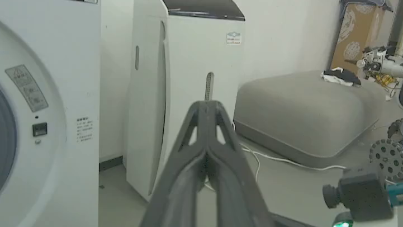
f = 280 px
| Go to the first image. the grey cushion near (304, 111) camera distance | 1.33m |
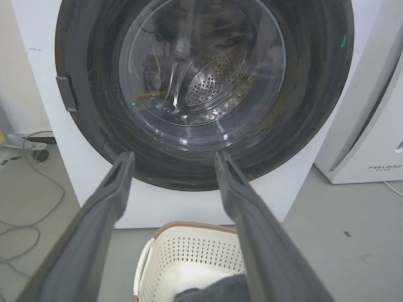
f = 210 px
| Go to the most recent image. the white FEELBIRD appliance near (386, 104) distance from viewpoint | 0.66m |
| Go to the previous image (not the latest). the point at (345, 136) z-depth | 1.40m |
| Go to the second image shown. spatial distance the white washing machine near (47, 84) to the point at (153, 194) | 0.35m |
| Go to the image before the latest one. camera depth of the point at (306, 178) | 1.30m |
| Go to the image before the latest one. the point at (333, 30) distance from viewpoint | 2.20m |
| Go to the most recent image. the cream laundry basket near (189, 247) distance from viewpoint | 0.55m |
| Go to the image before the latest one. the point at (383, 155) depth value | 1.29m |
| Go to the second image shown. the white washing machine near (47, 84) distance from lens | 0.34m |
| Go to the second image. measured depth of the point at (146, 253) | 0.41m |
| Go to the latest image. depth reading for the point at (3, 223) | 0.61m |
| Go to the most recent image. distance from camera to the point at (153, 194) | 0.54m |
